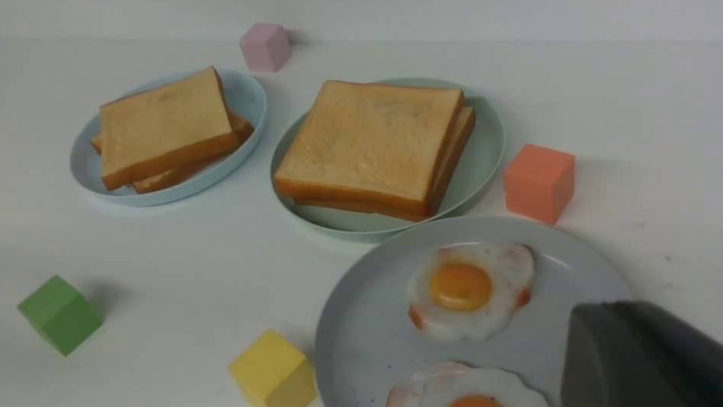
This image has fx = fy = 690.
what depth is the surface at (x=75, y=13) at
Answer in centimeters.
83.5 centimeters

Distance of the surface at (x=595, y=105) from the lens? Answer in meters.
0.565 meters

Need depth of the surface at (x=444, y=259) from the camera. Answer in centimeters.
46.8 centimeters

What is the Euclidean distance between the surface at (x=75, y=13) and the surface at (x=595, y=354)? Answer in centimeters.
86.8 centimeters

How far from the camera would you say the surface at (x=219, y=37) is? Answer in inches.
30.8 inches

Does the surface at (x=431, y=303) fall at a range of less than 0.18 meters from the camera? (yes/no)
no

